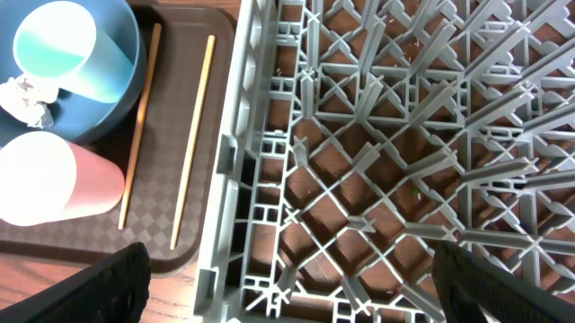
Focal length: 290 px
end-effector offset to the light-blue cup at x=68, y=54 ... 22 centimetres to the left, then 5 centimetres up, then 23 centimetres forward.
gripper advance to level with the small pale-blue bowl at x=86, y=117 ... 25 centimetres.
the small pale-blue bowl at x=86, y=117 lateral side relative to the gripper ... Left.
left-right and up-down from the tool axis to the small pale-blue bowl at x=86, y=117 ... 23 centimetres to the left, then 2 centimetres down.
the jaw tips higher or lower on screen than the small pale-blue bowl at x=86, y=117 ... Lower.
